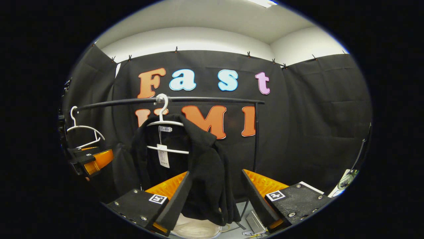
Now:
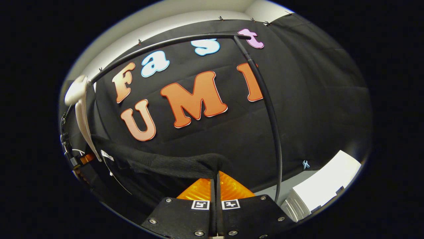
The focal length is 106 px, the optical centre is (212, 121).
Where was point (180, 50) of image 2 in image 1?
[207, 78]
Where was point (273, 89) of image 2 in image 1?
[262, 129]
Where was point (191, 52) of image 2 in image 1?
[215, 84]
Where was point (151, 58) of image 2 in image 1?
[182, 74]
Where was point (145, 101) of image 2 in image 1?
[166, 110]
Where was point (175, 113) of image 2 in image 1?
hidden
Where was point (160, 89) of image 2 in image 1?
[182, 106]
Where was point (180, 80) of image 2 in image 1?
[199, 105]
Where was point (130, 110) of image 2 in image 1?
[148, 111]
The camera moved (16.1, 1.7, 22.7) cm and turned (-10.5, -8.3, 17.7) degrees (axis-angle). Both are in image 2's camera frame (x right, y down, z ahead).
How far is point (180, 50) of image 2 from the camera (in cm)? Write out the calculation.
Match in image 1: (207, 78)
Lens distortion: too large to triangulate
Depth by eye: about 58.0 cm
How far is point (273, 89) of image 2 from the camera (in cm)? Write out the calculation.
Match in image 1: (262, 129)
Lens distortion: too large to triangulate
Depth by eye: about 67.4 cm
